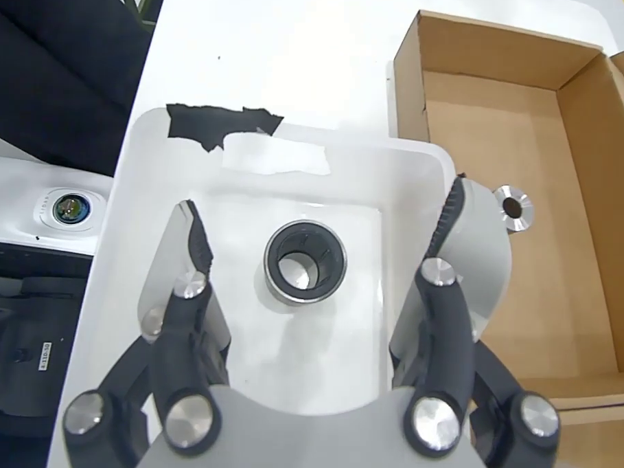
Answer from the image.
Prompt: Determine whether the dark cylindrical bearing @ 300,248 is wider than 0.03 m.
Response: yep

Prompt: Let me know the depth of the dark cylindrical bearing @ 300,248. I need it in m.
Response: 0.226

